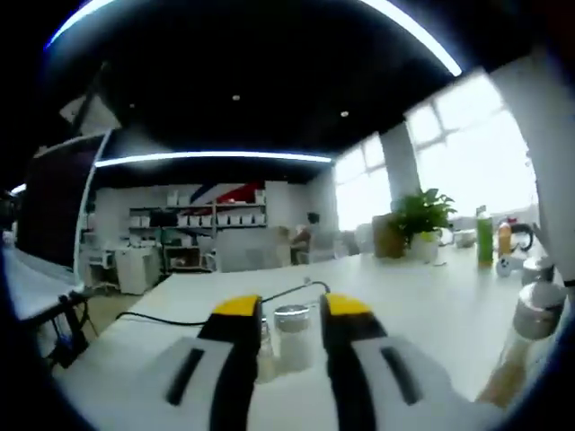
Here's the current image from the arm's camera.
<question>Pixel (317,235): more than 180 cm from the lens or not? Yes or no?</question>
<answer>Yes.</answer>
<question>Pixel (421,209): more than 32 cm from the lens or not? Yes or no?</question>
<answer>Yes.</answer>
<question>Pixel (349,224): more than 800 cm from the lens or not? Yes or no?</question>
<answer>No.</answer>
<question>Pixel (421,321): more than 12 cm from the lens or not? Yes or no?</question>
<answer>Yes.</answer>
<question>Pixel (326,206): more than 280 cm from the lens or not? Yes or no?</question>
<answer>Yes.</answer>
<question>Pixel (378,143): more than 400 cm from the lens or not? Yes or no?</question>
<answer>No.</answer>
